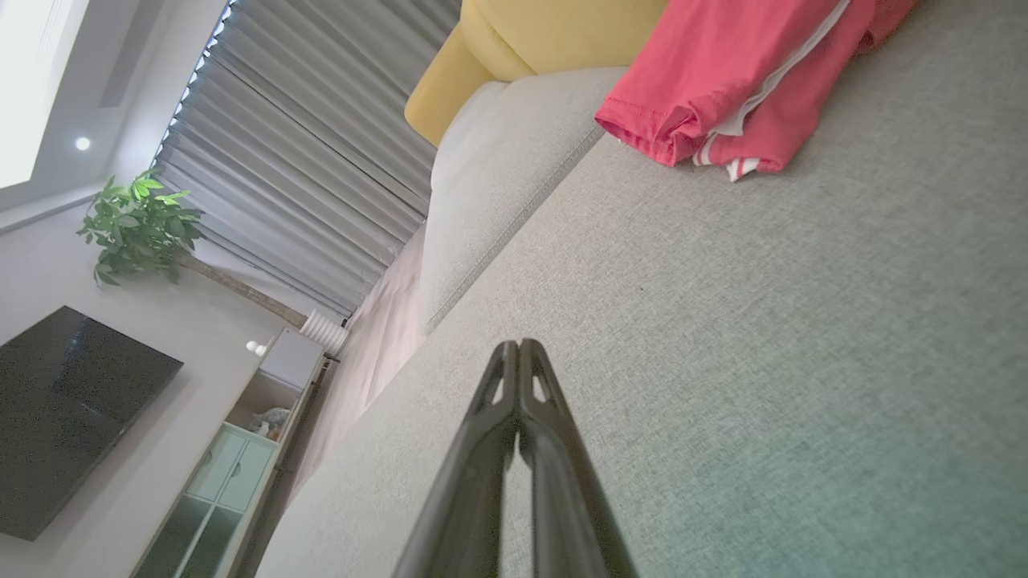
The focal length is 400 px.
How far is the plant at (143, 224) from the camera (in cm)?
282.6
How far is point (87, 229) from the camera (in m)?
2.571
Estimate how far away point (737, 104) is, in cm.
17.6
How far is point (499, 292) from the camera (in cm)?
34.3
